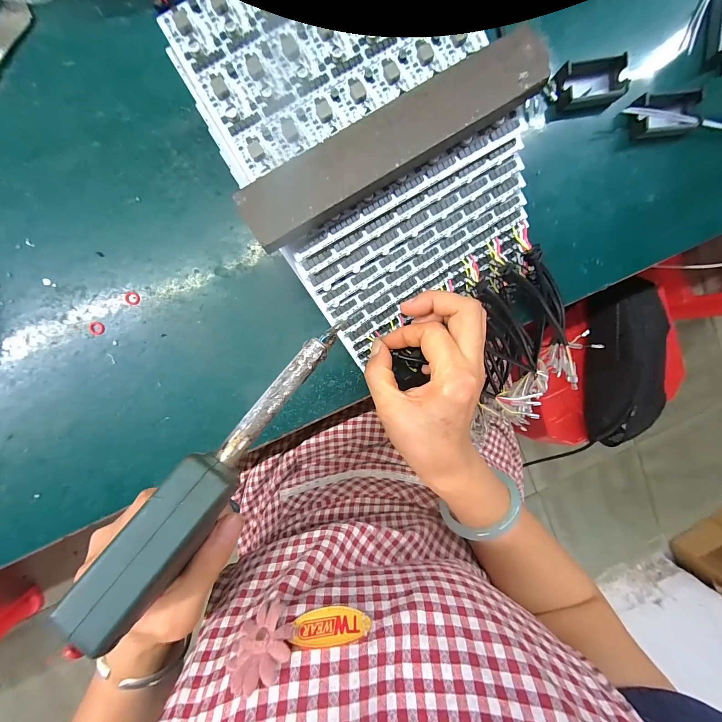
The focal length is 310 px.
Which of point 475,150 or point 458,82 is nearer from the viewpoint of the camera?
point 458,82

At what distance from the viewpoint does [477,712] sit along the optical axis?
145 millimetres

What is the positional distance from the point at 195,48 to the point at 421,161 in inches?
5.87

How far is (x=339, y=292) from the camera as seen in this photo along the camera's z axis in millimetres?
225

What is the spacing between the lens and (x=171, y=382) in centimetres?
26.5

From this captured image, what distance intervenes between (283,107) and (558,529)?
1.46 meters

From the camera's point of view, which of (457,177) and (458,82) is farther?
(457,177)

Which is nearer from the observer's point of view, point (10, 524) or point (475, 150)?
point (475, 150)

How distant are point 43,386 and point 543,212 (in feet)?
1.46

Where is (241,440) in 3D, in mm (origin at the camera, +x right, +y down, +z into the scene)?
(-61, 40, 159)

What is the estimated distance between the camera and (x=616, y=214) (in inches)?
10.97

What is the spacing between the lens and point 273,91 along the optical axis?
7.50 inches

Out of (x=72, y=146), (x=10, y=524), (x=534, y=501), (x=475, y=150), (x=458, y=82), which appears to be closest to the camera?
(x=458, y=82)

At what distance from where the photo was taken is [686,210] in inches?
11.10

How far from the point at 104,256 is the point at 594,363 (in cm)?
65.5

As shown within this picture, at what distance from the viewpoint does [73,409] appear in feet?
0.85

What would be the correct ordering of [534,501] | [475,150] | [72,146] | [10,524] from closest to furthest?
[475,150], [72,146], [10,524], [534,501]

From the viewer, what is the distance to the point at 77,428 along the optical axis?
0.26m

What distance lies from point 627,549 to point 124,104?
5.934 ft

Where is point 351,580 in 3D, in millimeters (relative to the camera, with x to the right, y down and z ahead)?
(-6, 142, 202)

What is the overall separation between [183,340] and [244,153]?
0.15 m

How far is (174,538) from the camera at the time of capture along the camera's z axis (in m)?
0.14

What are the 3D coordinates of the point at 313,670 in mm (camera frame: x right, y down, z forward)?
(-24, 156, 157)
